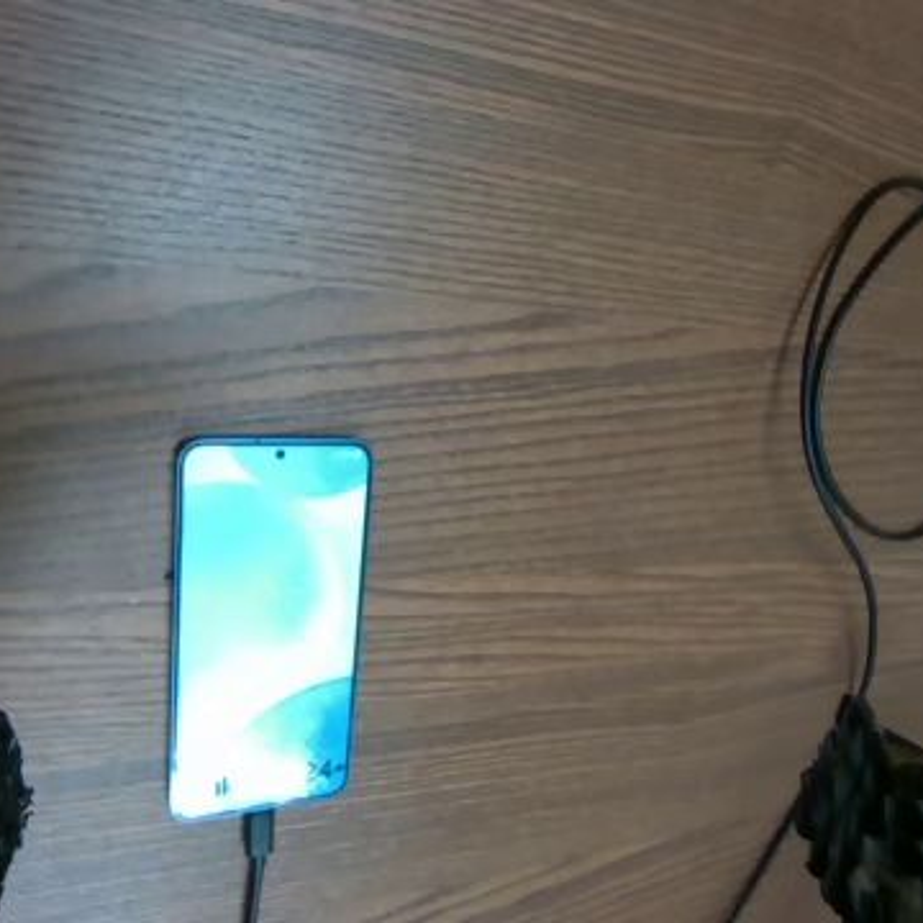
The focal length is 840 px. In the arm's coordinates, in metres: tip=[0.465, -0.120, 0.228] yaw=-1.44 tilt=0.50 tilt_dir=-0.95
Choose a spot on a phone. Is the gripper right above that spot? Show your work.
Phone: at (270, 501)
Spot straight below the gripper: (147, 419)
Offset right in the picture ≈ 0.041 m
Offset up in the picture ≈ -0.033 m
Picture right, in the arm's axes = (cos(yaw), sin(yaw)) = (cos(-1.44), sin(-1.44)) = (0.130, -0.991)
Picture up, in the arm's axes = (-sin(yaw), cos(yaw)) = (0.991, 0.130)
Move = offset right × picture right + offset up × picture up = 0.041 × (0.130, -0.991) + (-0.033) × (0.991, 0.130) = (-0.027, -0.045) m
Target = tip + move = (0.465, -0.120) + (-0.027, -0.045) = (0.438, -0.165) m
Distance to move = √((-0.027)² + (-0.045)²) = 0.052 m
Lined up (within 0.02 m)? 0.052 ≥ 0.02, so no
